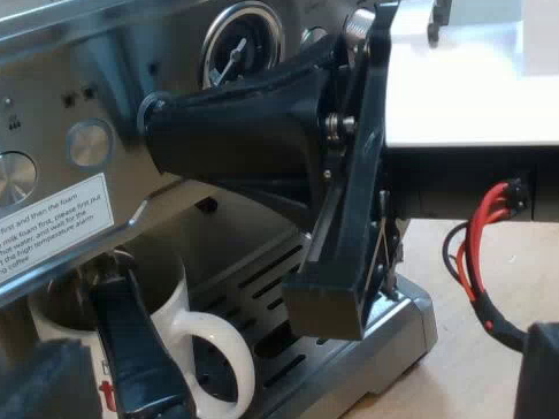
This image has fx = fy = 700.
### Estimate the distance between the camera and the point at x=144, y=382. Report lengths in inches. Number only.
10.0

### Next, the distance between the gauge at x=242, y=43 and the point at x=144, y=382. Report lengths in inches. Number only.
5.4

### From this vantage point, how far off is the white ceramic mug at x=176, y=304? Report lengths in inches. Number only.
14.2

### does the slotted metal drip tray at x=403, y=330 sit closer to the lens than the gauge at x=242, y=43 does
no

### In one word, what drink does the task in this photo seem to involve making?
coffee

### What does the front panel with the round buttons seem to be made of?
brushed stainless steel

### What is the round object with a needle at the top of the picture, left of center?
a pressure gauge

